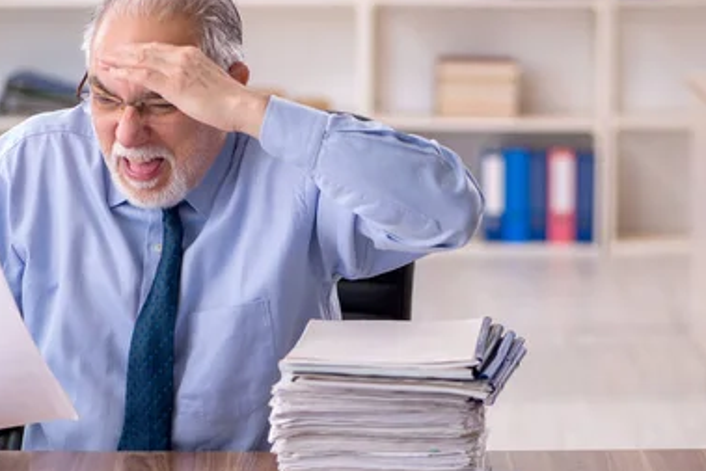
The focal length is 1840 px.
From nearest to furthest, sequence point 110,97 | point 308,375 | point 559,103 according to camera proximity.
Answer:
point 308,375 < point 110,97 < point 559,103

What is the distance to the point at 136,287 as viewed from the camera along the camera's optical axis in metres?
2.29

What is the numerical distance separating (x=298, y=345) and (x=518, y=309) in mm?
3785

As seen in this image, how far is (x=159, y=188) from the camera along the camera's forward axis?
2234 mm

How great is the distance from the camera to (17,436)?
2.31m

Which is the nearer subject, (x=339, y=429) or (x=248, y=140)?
(x=339, y=429)

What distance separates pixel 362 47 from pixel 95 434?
449 cm

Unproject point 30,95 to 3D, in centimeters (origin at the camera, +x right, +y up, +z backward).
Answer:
(-117, 51, -666)

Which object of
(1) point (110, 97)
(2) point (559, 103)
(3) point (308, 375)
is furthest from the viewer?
(2) point (559, 103)

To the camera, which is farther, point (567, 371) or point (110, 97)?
point (567, 371)

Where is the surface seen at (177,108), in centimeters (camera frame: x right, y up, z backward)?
(-21, 15, -217)

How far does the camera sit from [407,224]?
2158 millimetres

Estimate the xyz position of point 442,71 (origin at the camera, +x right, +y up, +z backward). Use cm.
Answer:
(32, 59, -664)

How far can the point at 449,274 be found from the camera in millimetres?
6199

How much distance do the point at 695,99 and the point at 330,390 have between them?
353 cm

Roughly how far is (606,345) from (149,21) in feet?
10.3

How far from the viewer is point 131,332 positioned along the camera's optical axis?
227cm

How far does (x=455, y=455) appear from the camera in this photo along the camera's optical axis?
1811 millimetres

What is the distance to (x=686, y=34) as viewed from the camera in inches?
270

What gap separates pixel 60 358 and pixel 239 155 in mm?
339

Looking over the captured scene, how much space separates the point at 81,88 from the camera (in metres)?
2.27

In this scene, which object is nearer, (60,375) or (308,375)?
(308,375)

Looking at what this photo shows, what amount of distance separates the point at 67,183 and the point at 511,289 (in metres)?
3.72
